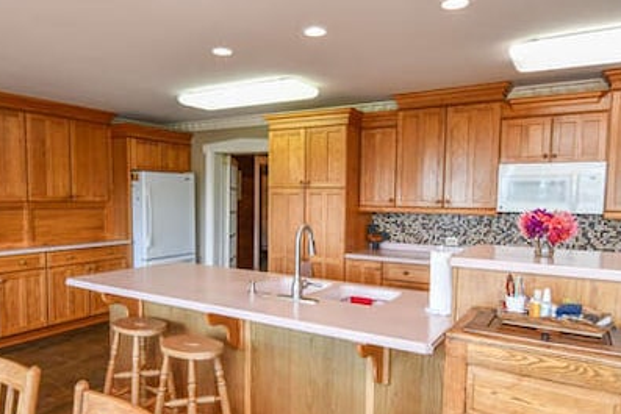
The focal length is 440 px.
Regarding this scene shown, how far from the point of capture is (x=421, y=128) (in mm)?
4191

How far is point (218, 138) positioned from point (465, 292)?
454 centimetres

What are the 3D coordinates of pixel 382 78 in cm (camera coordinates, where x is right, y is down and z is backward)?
(60, -106, -368)

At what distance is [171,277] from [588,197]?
3178 millimetres

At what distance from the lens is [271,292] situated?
2645 millimetres

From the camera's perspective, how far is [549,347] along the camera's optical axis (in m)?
1.44

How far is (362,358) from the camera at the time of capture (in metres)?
2.14

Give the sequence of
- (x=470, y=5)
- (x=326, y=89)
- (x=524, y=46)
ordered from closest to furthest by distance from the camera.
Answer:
1. (x=470, y=5)
2. (x=524, y=46)
3. (x=326, y=89)

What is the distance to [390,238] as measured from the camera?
471cm

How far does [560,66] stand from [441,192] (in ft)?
5.04

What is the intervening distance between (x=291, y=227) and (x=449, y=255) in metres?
2.75

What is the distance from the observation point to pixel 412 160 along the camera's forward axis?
424 cm

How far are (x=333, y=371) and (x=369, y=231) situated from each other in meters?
2.57

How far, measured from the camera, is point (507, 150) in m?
3.82

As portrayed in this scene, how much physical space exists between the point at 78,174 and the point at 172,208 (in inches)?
42.8

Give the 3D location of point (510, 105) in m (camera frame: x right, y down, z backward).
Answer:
(1.75, -0.88, -3.82)

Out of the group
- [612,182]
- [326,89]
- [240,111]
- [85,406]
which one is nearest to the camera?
[85,406]

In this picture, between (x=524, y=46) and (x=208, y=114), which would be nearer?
(x=524, y=46)

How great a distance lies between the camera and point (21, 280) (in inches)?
173

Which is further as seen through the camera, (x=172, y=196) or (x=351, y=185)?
(x=172, y=196)

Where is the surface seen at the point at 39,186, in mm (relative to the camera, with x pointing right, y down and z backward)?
(-2843, -209, -4790)

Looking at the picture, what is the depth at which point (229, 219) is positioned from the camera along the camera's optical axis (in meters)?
6.09

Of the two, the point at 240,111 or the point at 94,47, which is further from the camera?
the point at 240,111
